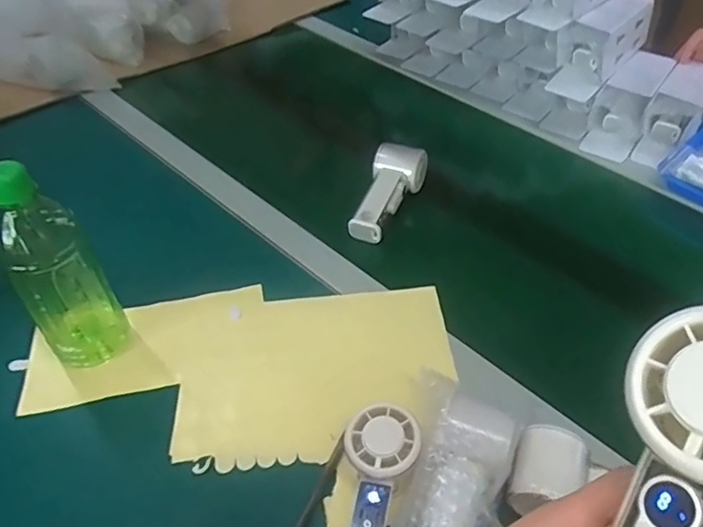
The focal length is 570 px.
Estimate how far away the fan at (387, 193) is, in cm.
71.6
